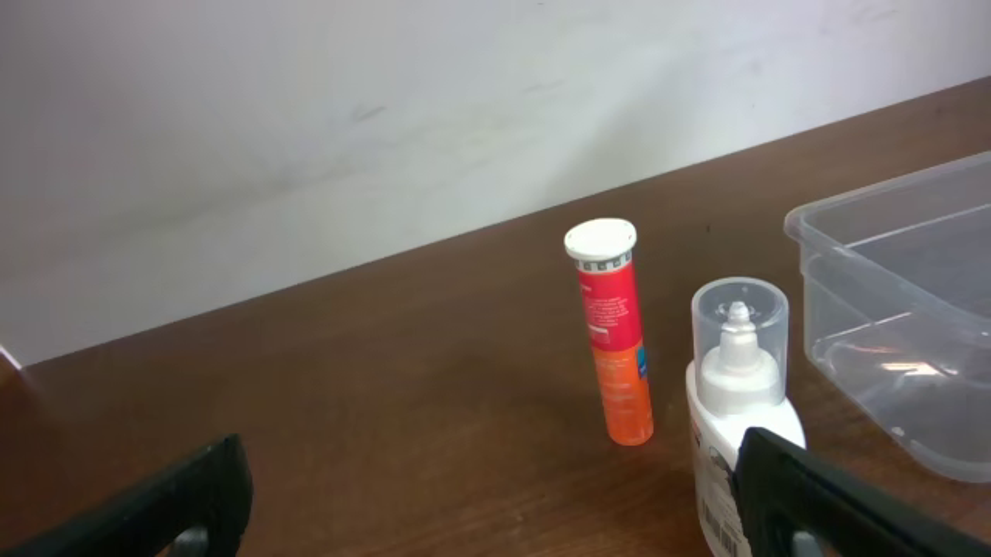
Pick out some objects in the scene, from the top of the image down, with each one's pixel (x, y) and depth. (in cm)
red orange tube: [601, 248]; 23.6 cm
clear plastic container: [897, 273]; 29.0 cm
white plastic bottle: [736, 378]; 17.8 cm

